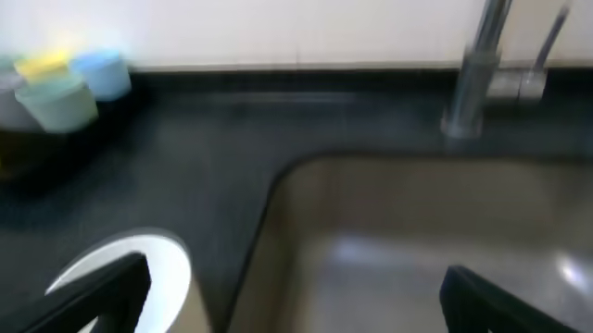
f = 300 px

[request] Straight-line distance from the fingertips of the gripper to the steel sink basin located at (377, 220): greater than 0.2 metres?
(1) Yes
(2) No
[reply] (1) Yes
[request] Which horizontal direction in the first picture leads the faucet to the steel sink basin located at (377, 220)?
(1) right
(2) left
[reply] (2) left
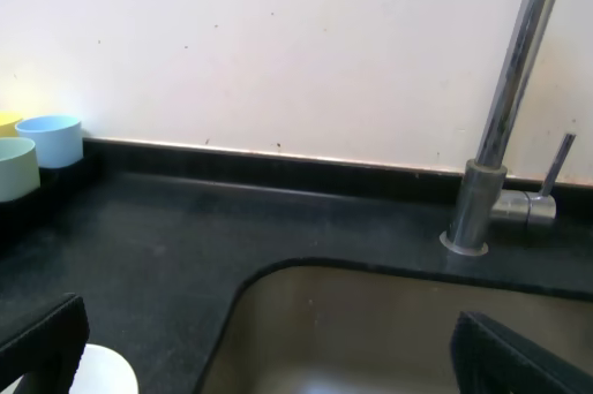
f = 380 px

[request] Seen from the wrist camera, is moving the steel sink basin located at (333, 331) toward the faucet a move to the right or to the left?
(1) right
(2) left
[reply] (1) right
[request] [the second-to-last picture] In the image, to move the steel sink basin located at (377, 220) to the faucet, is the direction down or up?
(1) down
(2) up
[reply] (2) up
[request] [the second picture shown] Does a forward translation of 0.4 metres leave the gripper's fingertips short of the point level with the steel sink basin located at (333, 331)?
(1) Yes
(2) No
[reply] (2) No
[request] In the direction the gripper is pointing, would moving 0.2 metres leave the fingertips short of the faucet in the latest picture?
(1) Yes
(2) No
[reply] (1) Yes
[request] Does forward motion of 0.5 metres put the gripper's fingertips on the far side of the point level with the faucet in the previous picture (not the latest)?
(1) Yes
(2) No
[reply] (1) Yes
